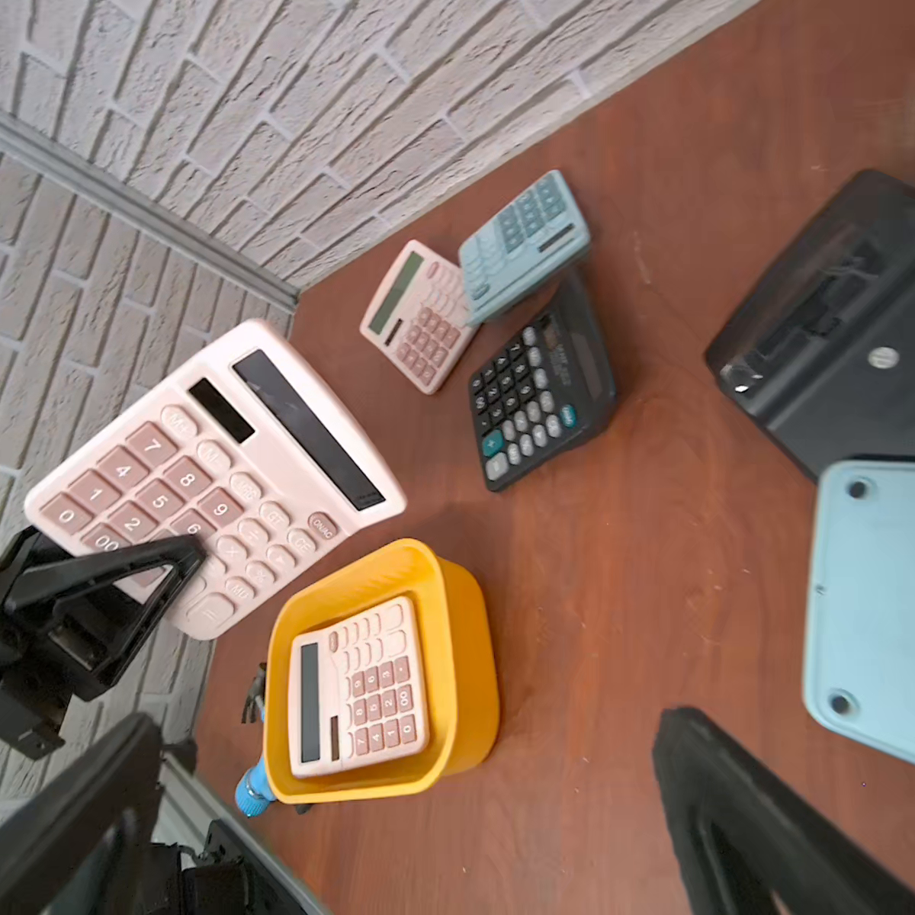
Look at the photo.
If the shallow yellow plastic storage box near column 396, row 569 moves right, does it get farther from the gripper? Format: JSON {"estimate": false}
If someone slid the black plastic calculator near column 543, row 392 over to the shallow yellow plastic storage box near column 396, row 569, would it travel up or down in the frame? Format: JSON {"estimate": "down"}
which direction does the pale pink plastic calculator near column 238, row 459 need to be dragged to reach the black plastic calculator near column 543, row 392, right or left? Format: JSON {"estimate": "right"}
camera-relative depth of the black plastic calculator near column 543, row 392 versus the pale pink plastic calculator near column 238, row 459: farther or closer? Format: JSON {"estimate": "farther"}
